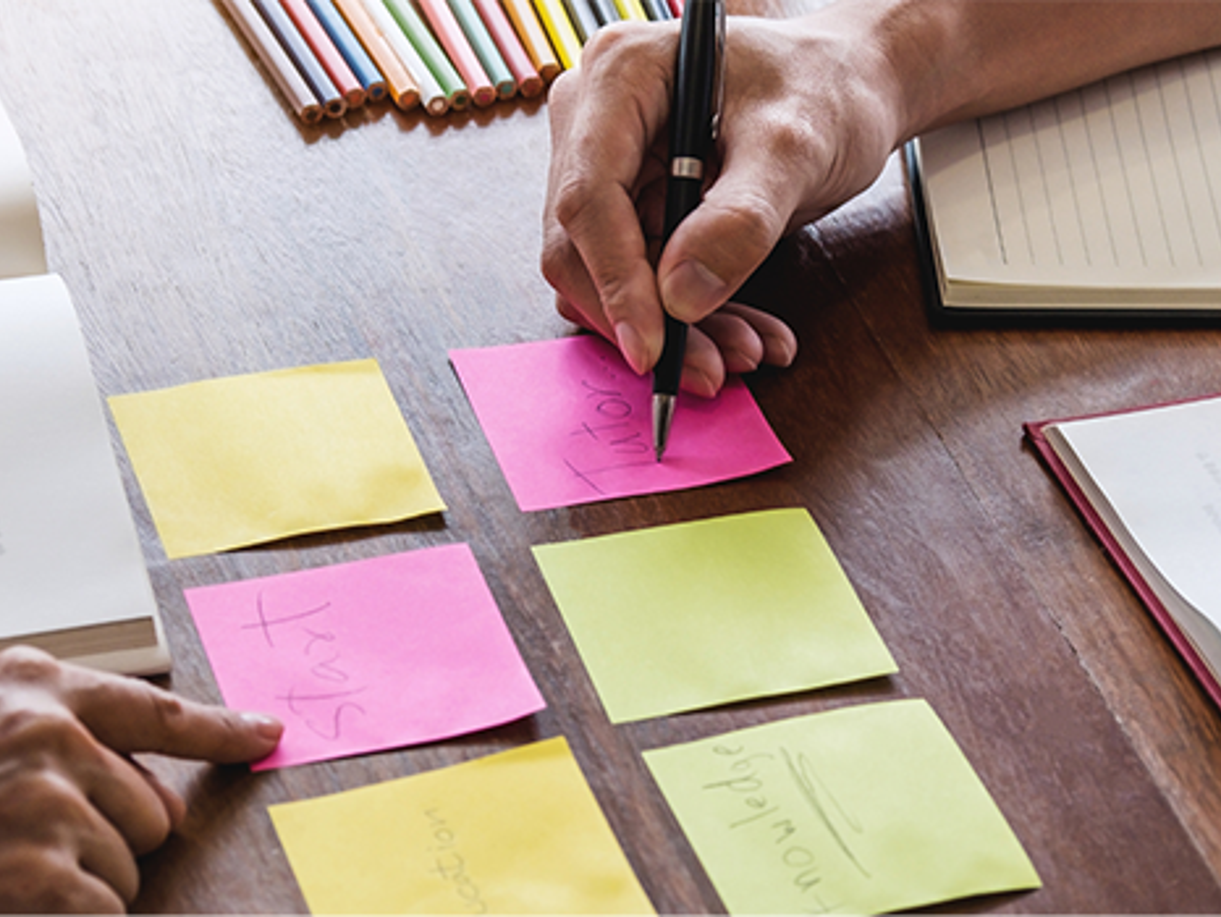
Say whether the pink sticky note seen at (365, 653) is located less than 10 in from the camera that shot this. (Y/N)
N

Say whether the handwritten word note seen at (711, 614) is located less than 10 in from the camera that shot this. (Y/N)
N

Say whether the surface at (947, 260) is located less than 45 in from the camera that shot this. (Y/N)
Y

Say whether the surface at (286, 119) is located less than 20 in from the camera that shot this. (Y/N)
N

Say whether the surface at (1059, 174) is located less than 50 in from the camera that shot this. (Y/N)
Y

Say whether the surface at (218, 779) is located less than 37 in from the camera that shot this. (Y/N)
Y

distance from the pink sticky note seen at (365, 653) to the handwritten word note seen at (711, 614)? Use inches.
I'd say 3.3 in.

